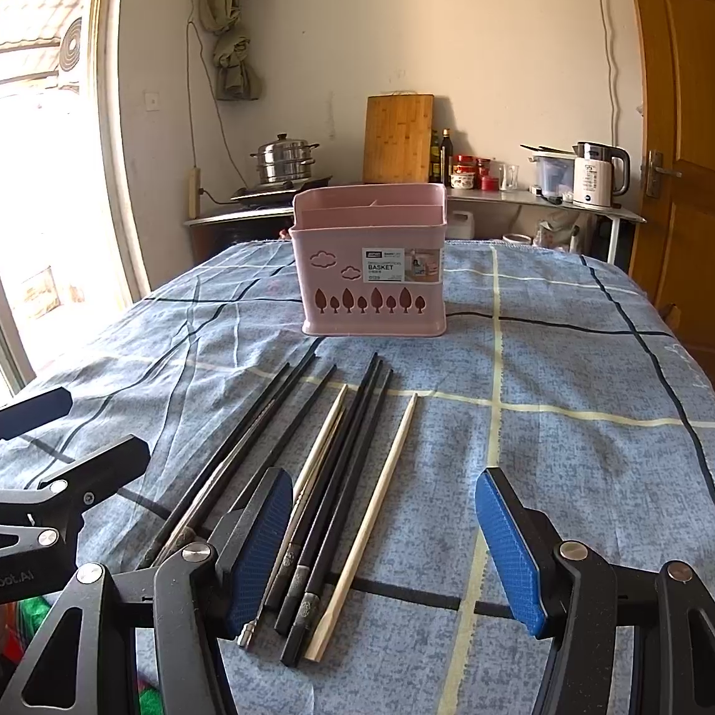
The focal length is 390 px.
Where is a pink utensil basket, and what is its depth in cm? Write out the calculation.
Location: (368, 246)
Edge pixels: (295, 260), (441, 260)
Span in the image = 441 - 295 = 146 px
Physical span ≈ 13.7 cm
Distance = focal length × physical span / span in the image = 390 × 13.7 / 146 = 36.6 cm
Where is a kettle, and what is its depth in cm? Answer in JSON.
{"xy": [594, 164], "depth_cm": 98.1}
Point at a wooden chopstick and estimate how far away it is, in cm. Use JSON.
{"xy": [322, 632], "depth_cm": 14.4}
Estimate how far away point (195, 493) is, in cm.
21.5
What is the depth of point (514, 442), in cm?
24.1
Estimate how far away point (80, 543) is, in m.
0.173
